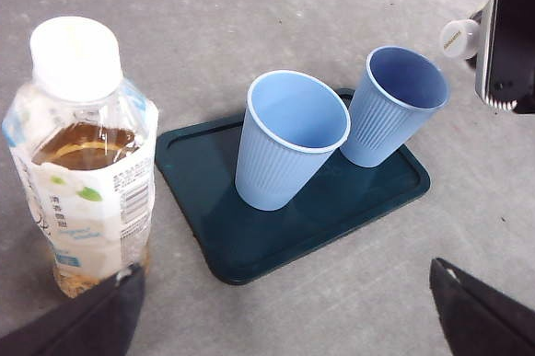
Question: Ignoring left-right and up-down, how far ahead of the fingers along the gripper's axis is the tea bottle at (84,154)? Measure in inches. Digits only.
Answer: 2.4

Question: Figure out whether the tea bottle at (84,154) lies left or right of the hand.
Answer: left

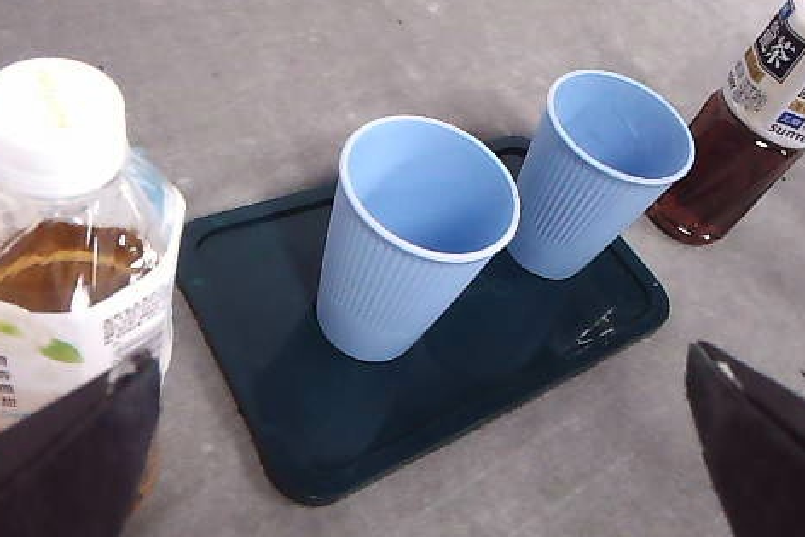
Question: Ignoring left-right and up-down, how far ahead of the fingers along the gripper's axis is the pale bottle at (52,258)? Measure in inches. Digits only.
Answer: 2.5

Question: Figure out whether the pale bottle at (52,258) lies left or right of the hand.
Answer: left

